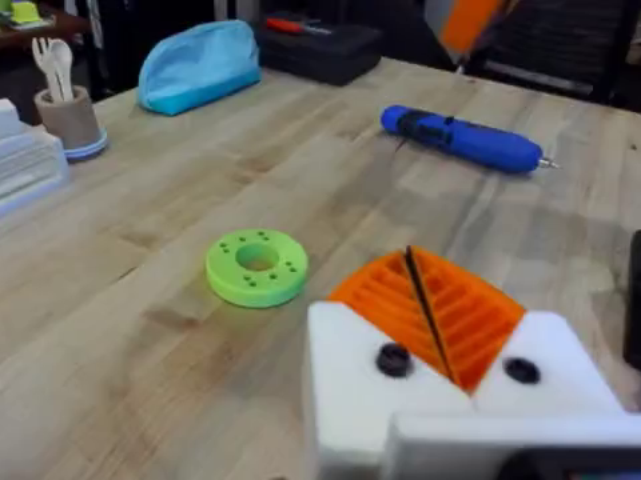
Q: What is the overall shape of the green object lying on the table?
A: The green object is a round ring with a hole through its centre.
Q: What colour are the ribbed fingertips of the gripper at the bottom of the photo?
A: The ribbed fingertips of the gripper are orange.
Q: Give the depth of the spot at pixel (257, 198) relative to the camera. I need it in metres.
A: Approximately 0.527 m
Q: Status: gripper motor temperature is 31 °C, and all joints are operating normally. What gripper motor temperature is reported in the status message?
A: The reported gripper motor temperature is 31 °C.
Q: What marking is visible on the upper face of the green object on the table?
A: The upper face of the green object is marked with small dark holes.
Q: what is distance of the spot at pixel (238, 402) to the camera
I need it in metres.
A: Approximately 0.324 m
Q: Which is nearer to us in this shot, the blue screwdriver near (464, 138) or the spot at pixel (39, 456)?
A: The spot at pixel (39, 456)
